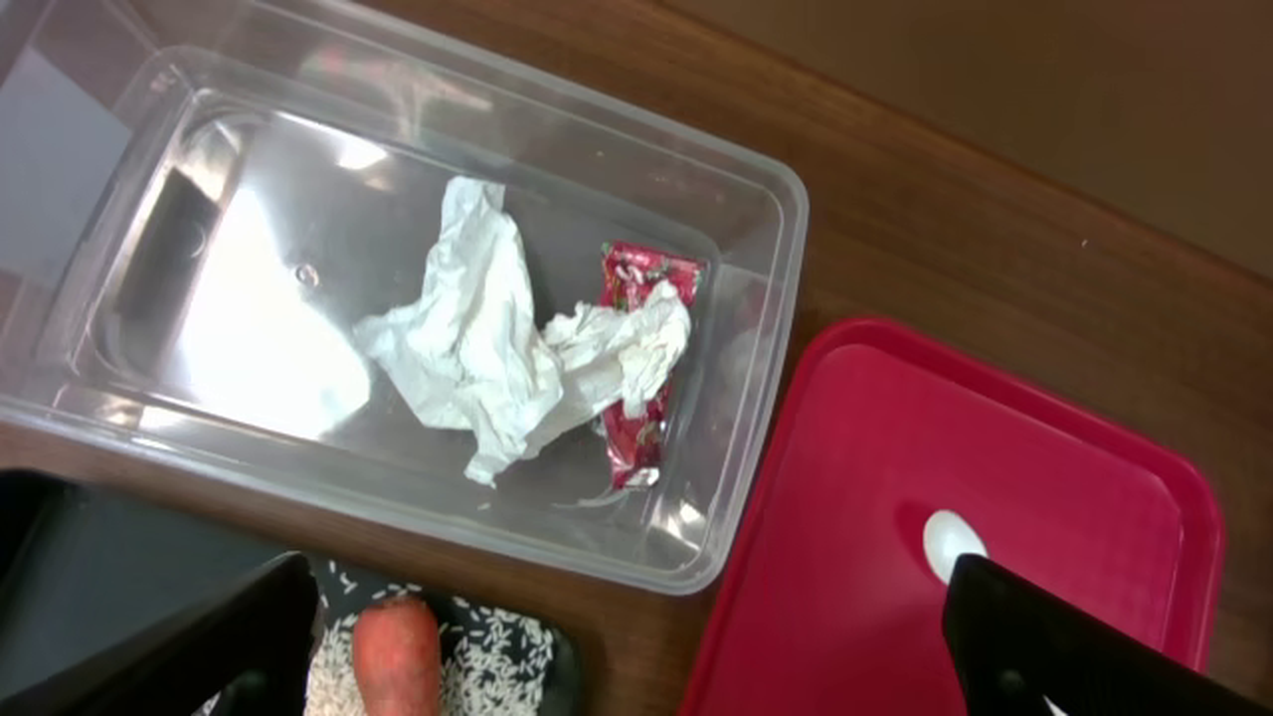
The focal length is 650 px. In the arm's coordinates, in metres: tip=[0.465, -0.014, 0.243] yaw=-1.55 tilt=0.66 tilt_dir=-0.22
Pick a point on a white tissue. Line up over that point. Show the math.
White tissue: at (502, 380)
Going straight down, the gripper lands at: (545, 508)
Gap right in the image: about -0.024 m
Gap up in the image: about 0.060 m
Image right, in the arm's axes = (cos(yaw), sin(yaw)) = (cos(-1.55), sin(-1.55)) = (0.021, -1.000)
Image up, in the arm's axes = (-sin(yaw), cos(yaw)) = (1.000, 0.021)
Move = gap right * image right + gap up * image up = -0.024 * (0.021, -1.000) + 0.060 * (1.000, 0.021) = (0.059, 0.025) m
Target = tip + move = (0.465, -0.014) + (0.059, 0.025) = (0.524, 0.011) m
Length of the move = sqrt(0.059^2 + 0.025^2) = 0.064 m
Lined up already (within 0.02 m)? 0.064 >= 0.02, so no
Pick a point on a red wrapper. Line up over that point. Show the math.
Red wrapper: at (639, 267)
Going straight down, the gripper lands at: (545, 508)
Gap right in the image: about 0.045 m
Gap up in the image: about 0.126 m
Image right, in the arm's axes = (cos(yaw), sin(yaw)) = (cos(-1.55), sin(-1.55)) = (0.021, -1.000)
Image up, in the arm's axes = (-sin(yaw), cos(yaw)) = (1.000, 0.021)
Move = gap right * image right + gap up * image up = 0.045 * (0.021, -1.000) + 0.126 * (1.000, 0.021) = (0.127, -0.042) m
Target = tip + move = (0.465, -0.014) + (0.127, -0.042) = (0.592, -0.056) m
Length of the move = sqrt(0.127^2 + (-0.042)^2) = 0.134 m
Lined up already (within 0.02 m)? 0.134 >= 0.02, so no
